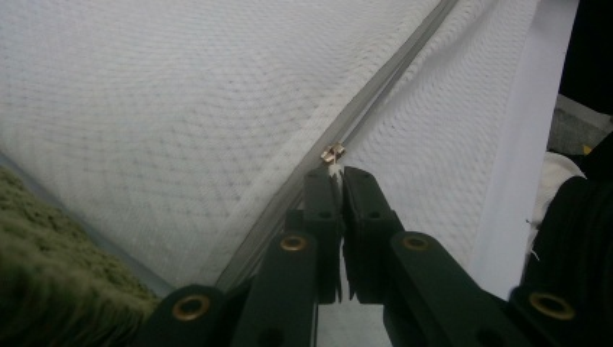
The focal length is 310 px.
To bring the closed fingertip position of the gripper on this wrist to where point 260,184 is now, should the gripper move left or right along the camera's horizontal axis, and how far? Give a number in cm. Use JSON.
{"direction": "left", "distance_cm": 2.7}

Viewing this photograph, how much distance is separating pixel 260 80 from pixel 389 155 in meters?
0.082

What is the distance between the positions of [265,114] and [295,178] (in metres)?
0.048

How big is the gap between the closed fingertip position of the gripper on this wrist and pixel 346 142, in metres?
0.049

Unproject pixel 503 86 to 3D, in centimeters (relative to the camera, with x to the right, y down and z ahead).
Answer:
(14.6, -6.5, 23.1)

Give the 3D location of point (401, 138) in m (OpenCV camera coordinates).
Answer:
(0.053, -0.020, 0.177)

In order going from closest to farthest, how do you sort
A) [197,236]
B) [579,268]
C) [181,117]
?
[197,236], [181,117], [579,268]

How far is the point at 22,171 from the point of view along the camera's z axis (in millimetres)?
133

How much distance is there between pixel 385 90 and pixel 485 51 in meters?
0.128

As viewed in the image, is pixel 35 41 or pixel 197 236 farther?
pixel 35 41

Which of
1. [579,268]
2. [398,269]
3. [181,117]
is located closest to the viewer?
[398,269]

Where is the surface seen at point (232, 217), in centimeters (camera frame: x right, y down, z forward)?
(-2.7, 1.6, 11.3)

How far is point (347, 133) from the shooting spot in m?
0.158

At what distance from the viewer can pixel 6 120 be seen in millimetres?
148

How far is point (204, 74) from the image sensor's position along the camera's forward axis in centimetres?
17.9

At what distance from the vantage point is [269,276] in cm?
6.1

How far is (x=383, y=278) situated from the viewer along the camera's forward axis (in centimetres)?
7.5

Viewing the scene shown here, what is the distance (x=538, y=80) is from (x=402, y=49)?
13.4 centimetres

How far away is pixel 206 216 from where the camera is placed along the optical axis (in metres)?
0.114

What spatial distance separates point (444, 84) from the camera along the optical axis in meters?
0.215

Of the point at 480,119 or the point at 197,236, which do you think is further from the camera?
the point at 480,119

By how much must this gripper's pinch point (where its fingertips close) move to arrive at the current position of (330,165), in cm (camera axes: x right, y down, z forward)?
(0.0, -1.1, 1.7)

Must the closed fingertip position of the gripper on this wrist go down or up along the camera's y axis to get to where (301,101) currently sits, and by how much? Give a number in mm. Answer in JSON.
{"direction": "up", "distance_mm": 44}

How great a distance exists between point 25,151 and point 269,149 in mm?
104

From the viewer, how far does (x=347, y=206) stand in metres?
0.088

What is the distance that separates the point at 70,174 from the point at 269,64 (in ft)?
0.372

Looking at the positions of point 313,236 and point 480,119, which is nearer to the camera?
point 313,236
